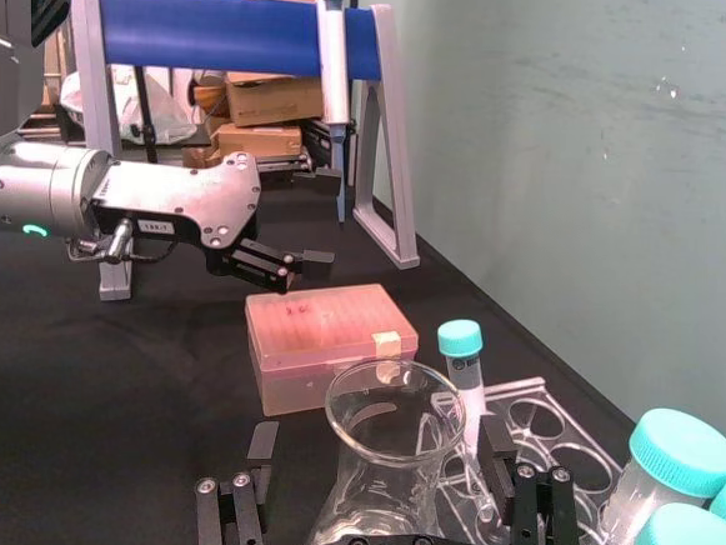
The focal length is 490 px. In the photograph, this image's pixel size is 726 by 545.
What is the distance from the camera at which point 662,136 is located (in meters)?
0.711

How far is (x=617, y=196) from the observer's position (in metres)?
0.796

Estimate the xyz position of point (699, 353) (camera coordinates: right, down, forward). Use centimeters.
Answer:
(48.2, 11.5, 70.4)

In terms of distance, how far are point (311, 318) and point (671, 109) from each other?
0.635 meters

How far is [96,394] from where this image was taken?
35.3 centimetres

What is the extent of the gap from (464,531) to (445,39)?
1181 millimetres

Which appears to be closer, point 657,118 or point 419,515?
point 419,515

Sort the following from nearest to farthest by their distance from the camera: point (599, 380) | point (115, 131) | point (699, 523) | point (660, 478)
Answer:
point (699, 523), point (660, 478), point (115, 131), point (599, 380)

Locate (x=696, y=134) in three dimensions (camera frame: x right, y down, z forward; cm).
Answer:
(45.5, -18.8, 66.5)

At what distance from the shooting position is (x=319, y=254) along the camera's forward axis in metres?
0.291

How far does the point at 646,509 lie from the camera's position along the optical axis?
198 mm

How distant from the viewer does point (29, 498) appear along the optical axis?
10.96 inches

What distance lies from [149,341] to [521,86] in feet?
2.832

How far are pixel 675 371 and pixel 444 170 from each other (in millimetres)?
731

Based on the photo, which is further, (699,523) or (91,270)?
(91,270)

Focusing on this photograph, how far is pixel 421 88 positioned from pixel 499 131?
0.368 meters

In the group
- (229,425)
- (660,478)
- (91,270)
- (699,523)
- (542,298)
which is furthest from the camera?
(542,298)

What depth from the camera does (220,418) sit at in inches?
13.57

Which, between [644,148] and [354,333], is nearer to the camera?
[354,333]

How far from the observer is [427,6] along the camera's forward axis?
125.8 cm

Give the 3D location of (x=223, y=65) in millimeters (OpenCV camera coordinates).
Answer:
(-130, -192, 451)

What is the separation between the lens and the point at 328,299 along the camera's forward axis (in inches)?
15.57

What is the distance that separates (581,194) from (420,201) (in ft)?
1.985
